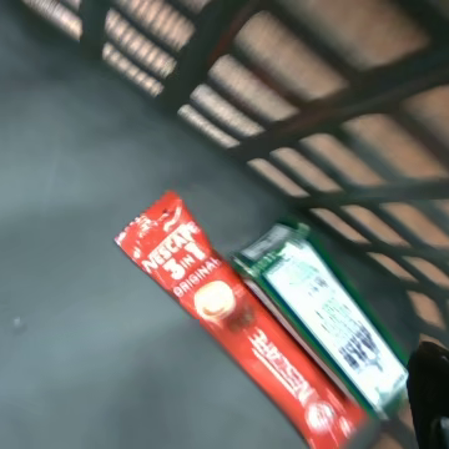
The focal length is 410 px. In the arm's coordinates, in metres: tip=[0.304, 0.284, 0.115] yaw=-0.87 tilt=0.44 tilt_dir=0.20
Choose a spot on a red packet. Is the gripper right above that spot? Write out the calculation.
Red packet: pixel (165, 242)
Spot straight below the gripper: (153, 284)
Gap right in the picture: about 0.005 m
Gap up in the picture: about 0.020 m
Picture right, in the arm's axes = (cos(yaw), sin(yaw)) = (cos(-0.87), sin(-0.87)) = (0.645, -0.764)
Picture up, in the arm's axes = (-sin(yaw), cos(yaw)) = (0.764, 0.645)
Move = gap right * picture right + gap up * picture up = 0.005 * (0.645, -0.764) + 0.020 * (0.764, 0.645) = (0.019, 0.009) m
Target = tip + move = (0.304, 0.284) + (0.019, 0.009) = (0.323, 0.293) m
Distance to move = sqrt(0.019^2 + 0.009^2) = 0.021 m
Lined up (within 0.02 m)? 0.021 >= 0.02, so no
